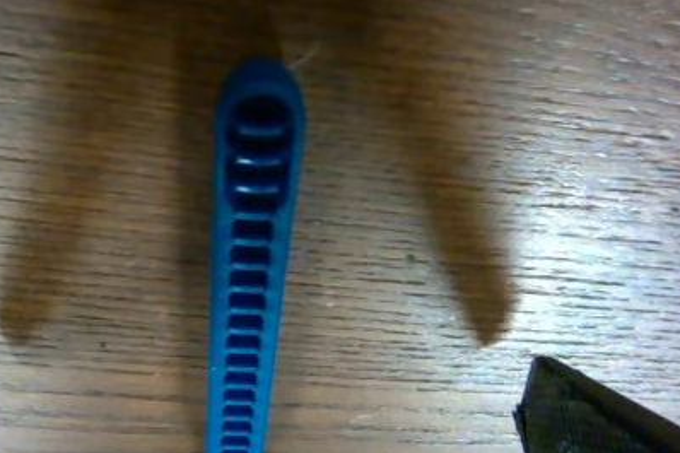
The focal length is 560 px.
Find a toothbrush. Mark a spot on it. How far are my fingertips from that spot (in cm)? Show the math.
Where the fingertips would meet: at (255, 390), depth ≈ 9.5 cm
Toothbrush: at (260, 110), depth ≈ 6.6 cm
Ahead = object depth − fingertip depth = 6.6 − 9.5 = -2.9 cm
Right of the fingertips ≈ 0.1 cm
Down from the fingertips ≈ -4.4 cm
Total distance = √(ahead² + right² + down²) = √((-2.9)² + 0.1² + (-4.4)²) = 5.3 cm
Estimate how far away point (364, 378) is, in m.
0.11
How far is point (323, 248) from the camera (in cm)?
8.9
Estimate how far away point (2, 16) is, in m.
0.07
